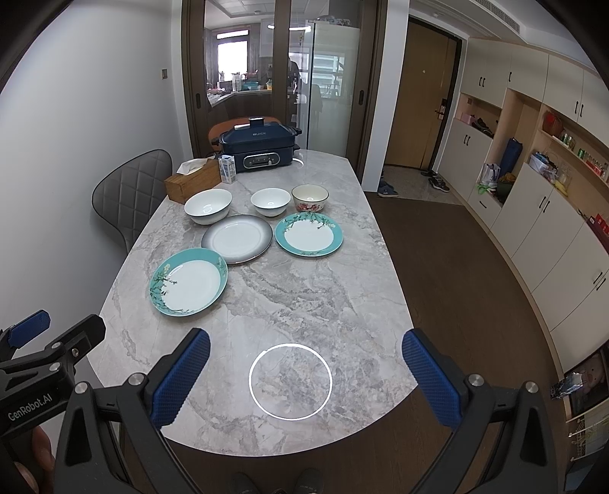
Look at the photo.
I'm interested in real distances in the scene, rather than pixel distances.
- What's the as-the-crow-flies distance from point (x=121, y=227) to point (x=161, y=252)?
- About 50.0 cm.
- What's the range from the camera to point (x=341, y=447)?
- I'd estimate 83.1 cm.
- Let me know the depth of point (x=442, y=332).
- It's roughly 123.4 cm from the lens.
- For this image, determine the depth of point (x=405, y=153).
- Point (x=405, y=153) sits about 282.8 cm away.
